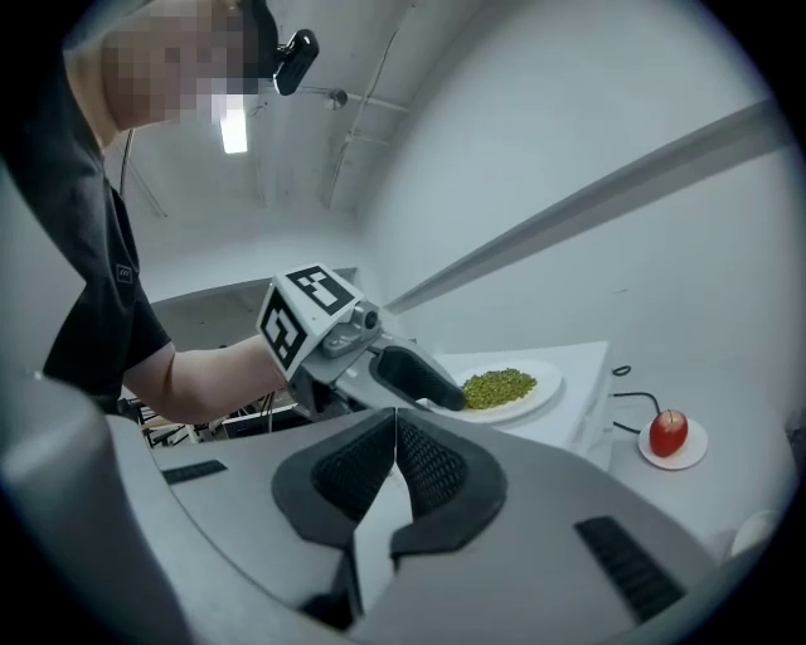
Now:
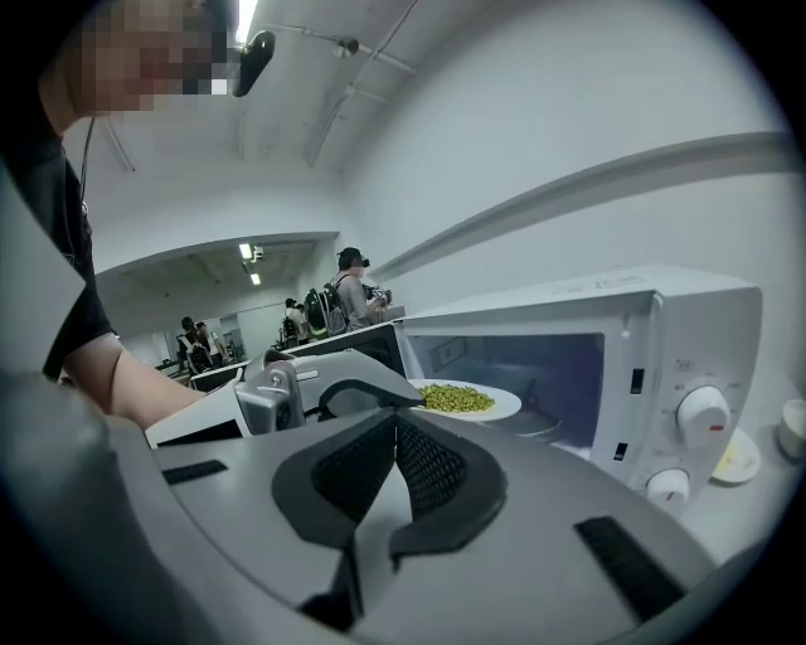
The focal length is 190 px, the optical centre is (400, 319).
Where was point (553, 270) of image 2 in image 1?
[556, 299]
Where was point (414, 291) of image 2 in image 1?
[430, 323]
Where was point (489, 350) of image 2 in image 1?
hidden
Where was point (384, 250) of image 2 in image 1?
[400, 282]
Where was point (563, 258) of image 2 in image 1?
[566, 286]
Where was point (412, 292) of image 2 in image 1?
[427, 324]
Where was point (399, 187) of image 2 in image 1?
[405, 225]
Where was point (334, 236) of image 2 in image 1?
[352, 271]
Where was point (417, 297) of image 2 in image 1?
[432, 329]
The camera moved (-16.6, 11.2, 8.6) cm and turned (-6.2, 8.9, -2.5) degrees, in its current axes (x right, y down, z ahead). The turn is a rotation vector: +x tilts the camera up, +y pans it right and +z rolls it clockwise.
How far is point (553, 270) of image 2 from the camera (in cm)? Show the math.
Match in image 1: (556, 299)
Lens distortion: too large to triangulate
Estimated depth ≈ 97.4 cm
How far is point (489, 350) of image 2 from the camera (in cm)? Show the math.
Match in image 1: hidden, so can't triangulate
Estimated depth ≈ 50.4 cm
